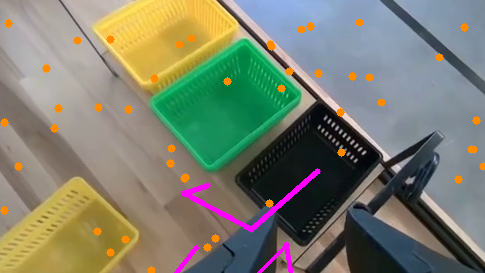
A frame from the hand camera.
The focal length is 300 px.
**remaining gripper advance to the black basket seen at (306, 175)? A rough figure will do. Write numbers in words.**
Twenty-nine centimetres.

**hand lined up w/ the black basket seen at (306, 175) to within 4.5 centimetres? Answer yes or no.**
No.

